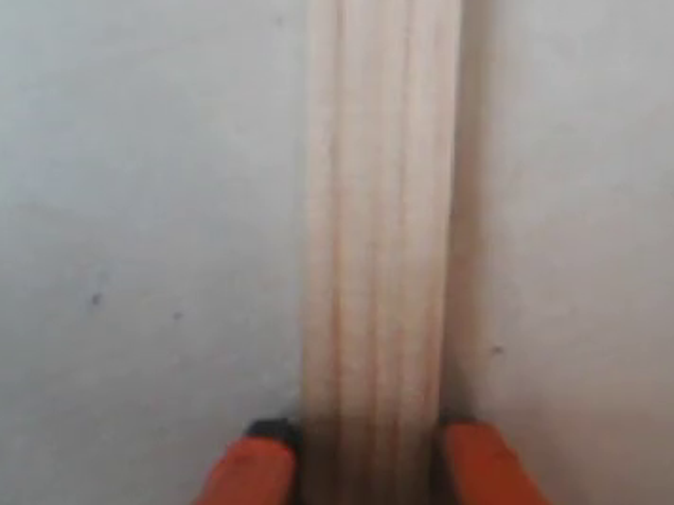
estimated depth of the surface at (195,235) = 120 mm.
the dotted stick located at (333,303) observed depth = Not in frame.
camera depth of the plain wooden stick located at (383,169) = 109 mm.
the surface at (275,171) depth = 117 mm.
